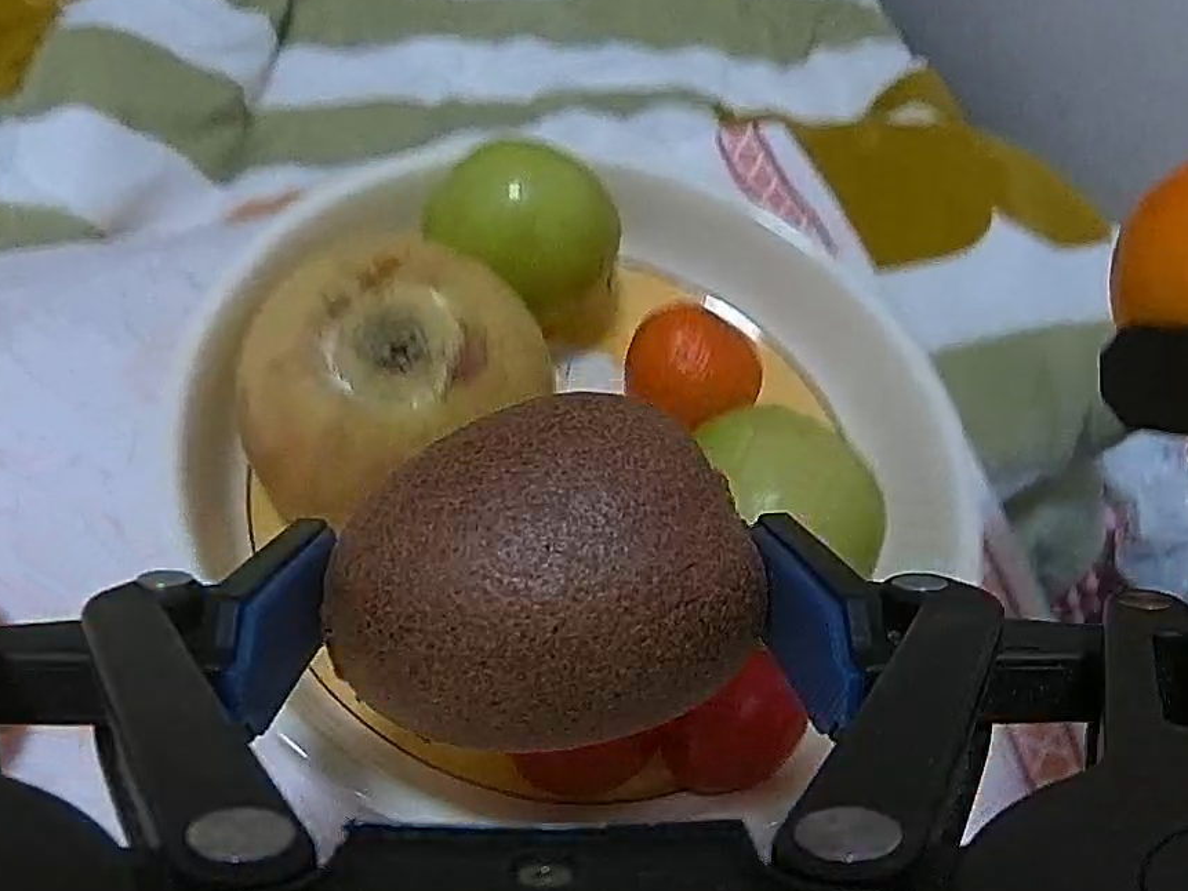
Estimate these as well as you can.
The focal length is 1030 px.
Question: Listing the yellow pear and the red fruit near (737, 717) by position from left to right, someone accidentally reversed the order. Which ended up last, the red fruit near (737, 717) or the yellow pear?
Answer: The yellow pear.

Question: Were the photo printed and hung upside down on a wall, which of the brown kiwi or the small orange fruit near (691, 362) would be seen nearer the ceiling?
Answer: The brown kiwi.

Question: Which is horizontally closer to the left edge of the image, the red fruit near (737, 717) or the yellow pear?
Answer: The yellow pear.

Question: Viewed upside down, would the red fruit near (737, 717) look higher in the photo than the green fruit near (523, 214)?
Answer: Yes.

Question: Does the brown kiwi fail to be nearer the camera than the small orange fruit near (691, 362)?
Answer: No.

